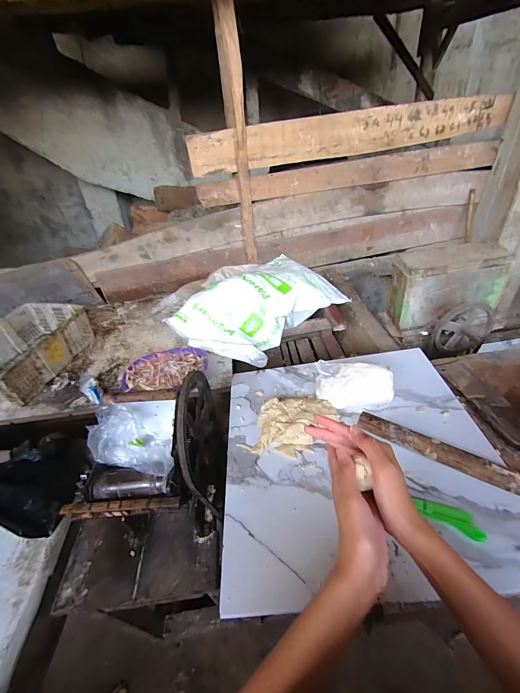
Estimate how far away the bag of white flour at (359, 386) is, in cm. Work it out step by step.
Endpoints: (316, 387), (394, 389)
Real size: about 16.9 cm
Size in pixels = sqrt((394 - 316)^2 + (389 - 387)^2) = 78 px
Focal length: about 300 px
Distance = focal length * real size / size in pixels = 300 * 16.9 / 78 = 65.0 cm
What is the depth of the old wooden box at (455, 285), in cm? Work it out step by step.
Endpoints: (389, 291), (507, 278)
Real size: about 42.9 cm
Size in pixels = sqrt((507 - 389)^2 + (291 - 278)^2) = 119 px
Distance = focal length * real size / size in pixels = 300 * 42.9 / 119 = 108.2 cm
